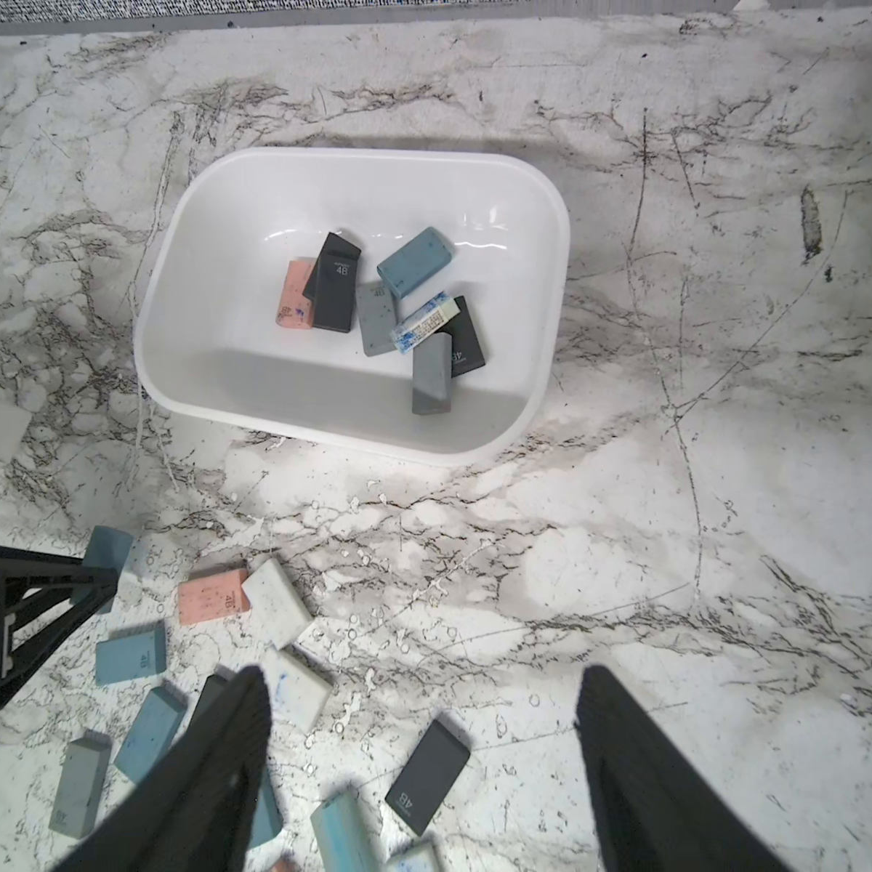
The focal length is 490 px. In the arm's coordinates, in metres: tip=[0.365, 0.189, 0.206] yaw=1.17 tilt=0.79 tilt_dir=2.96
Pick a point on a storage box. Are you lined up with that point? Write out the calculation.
Storage box: pixel (351, 155)
Where the gripper would land if lowered straight down: (500, 627)
Error right in the image ≈ -0.074 m
Error up in the image ≈ 0.249 m
Image right, in the arm's axes = (cos(yaw), sin(yaw)) = (cos(1.17), sin(1.17)) = (0.390, 0.921)
Image up, in the arm's axes = (-sin(yaw), cos(yaw)) = (-0.921, 0.390)
Move = error right × image right + error up × image up = -0.074 × (0.390, 0.921) + 0.249 × (-0.921, 0.390) = (-0.258, 0.029) m
New position = tip + move = (0.365, 0.189) + (-0.258, 0.029) = (0.107, 0.218) m
Distance to move = √((-0.258)² + 0.029²) = 0.260 m
Lined up (within 0.02 m)? 0.260 ≥ 0.02, so no
